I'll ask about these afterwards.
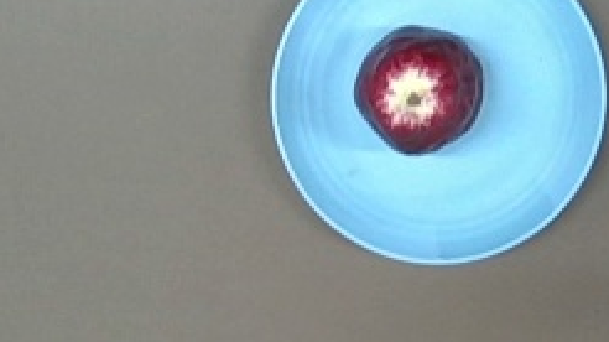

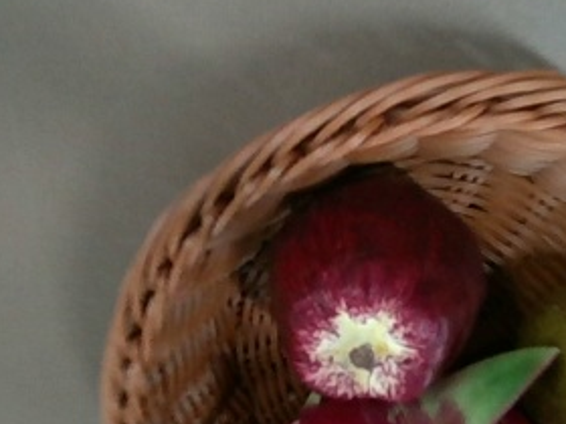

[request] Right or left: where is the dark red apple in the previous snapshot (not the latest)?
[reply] right
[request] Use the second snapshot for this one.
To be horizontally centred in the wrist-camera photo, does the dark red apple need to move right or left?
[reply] left
